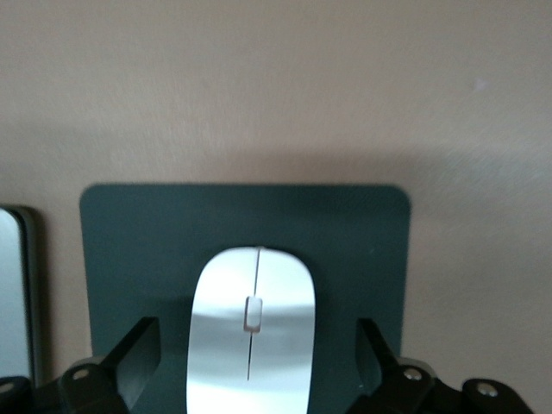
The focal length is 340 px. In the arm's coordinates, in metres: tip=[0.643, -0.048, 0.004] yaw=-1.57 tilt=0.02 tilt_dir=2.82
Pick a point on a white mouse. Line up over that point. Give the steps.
White mouse: at (249, 332)
Where the gripper would land: (257, 337)
Error right in the image: about -0.003 m
Error up in the image: about 0.005 m
Image right, in the arm's axes = (cos(yaw), sin(yaw)) = (cos(-1.57), sin(-1.57)) = (0.001, -1.000)
Image up, in the arm's axes = (-sin(yaw), cos(yaw)) = (1.000, 0.001)
Move = error right * image right + error up * image up = -0.003 * (0.001, -1.000) + 0.005 * (1.000, 0.001) = (0.005, 0.003) m
New position = tip + move = (0.643, -0.048) + (0.005, 0.003) = (0.648, -0.045) m
Distance to move = sqrt(0.005^2 + 0.003^2) = 0.006 m
Lined up before moving (within 0.02 m)? 0.006 < 0.02, so yes
